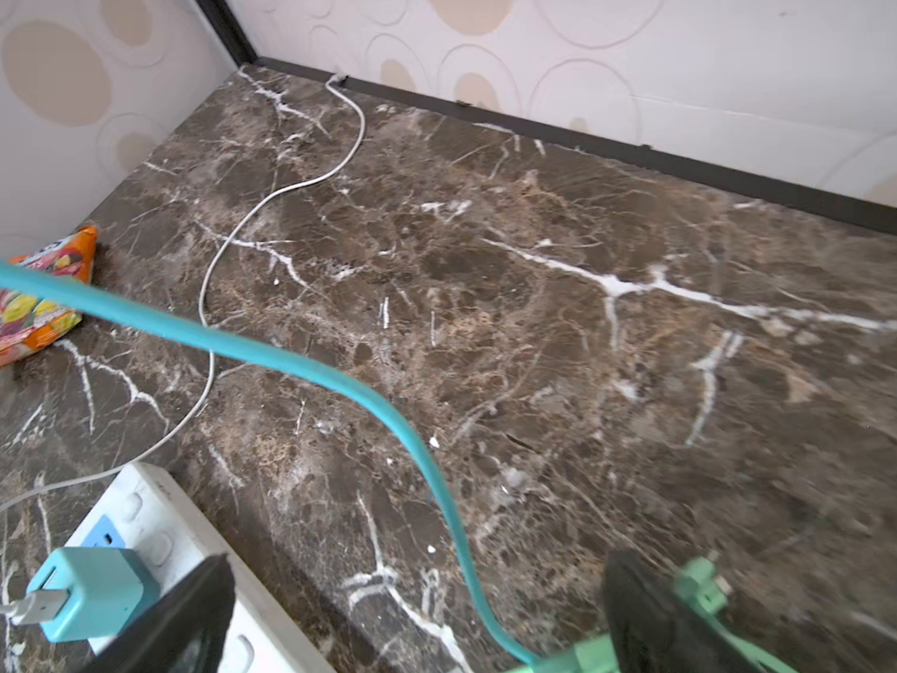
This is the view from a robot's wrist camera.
Counting only the direction the gripper points, the teal plug at (107, 579) is ahead of the jaw tips by 77mm.
I need to move sideways to line up with the teal plug at (107, 579), and the move is 163mm left.
